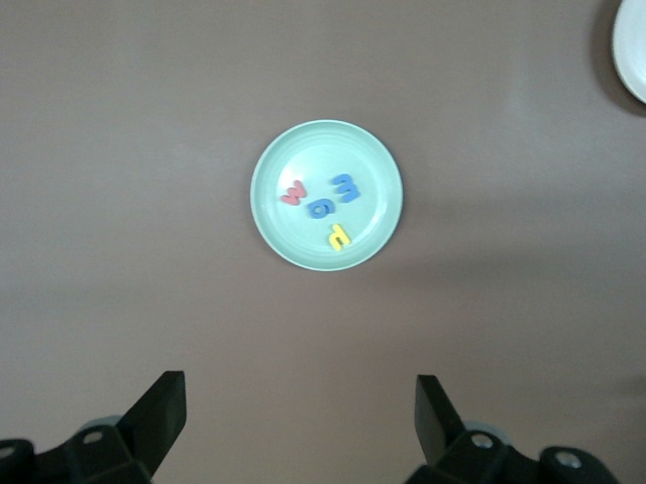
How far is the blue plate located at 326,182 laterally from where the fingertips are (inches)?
right: 0.4
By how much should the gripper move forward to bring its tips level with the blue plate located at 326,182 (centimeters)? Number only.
38.3
